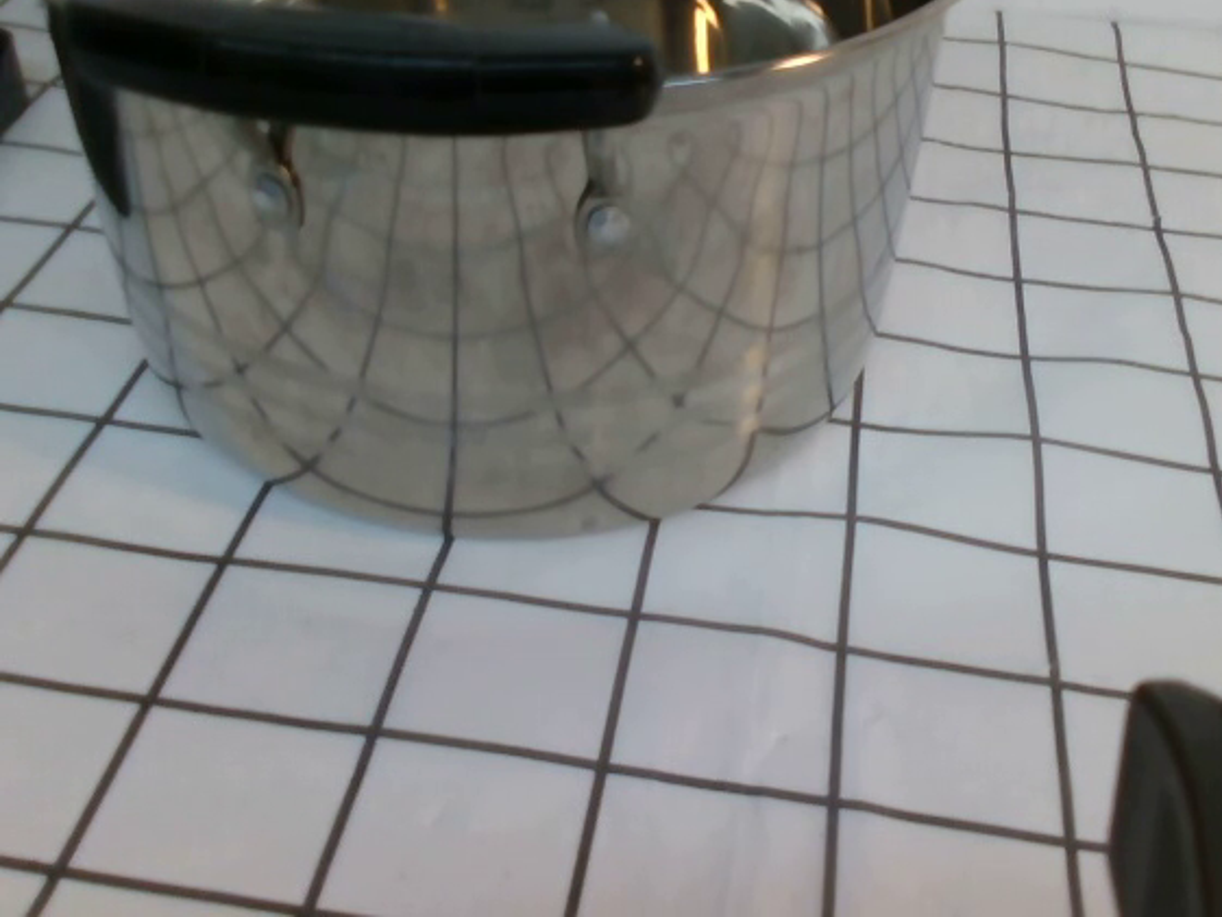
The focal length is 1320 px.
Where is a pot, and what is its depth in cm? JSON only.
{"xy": [506, 177], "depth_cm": 23.7}
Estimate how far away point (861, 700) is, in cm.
29.0
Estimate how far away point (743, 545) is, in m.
0.319
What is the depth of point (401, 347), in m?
0.272
